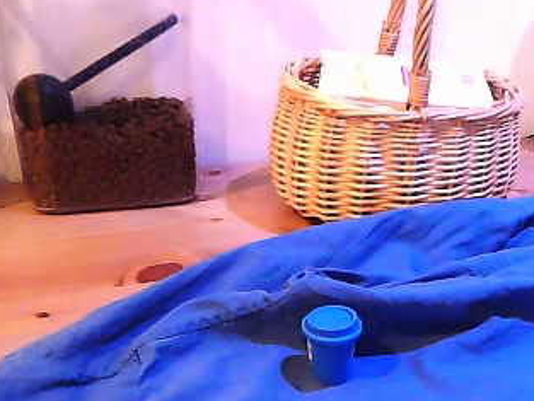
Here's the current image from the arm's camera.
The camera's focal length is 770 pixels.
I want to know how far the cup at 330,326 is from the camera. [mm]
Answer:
458 mm
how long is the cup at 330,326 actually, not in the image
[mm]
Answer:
48 mm
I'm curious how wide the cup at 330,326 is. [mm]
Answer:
27 mm
